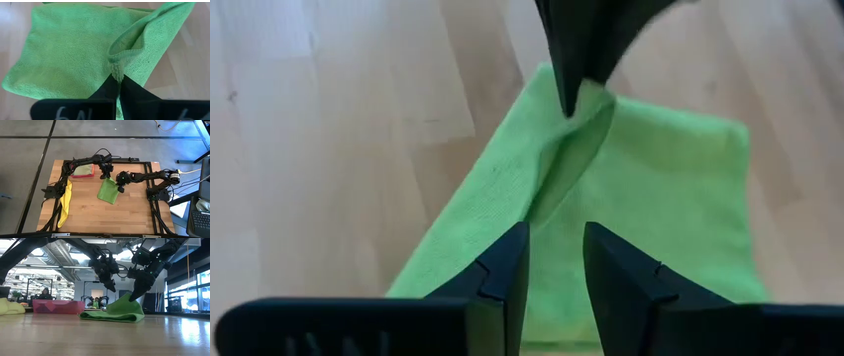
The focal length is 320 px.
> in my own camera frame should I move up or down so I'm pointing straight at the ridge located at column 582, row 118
Direction: up.
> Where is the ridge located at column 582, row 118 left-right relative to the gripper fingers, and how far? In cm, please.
Roughly 1.9 cm right.
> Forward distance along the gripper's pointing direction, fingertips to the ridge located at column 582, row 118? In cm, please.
8.6 cm or so.
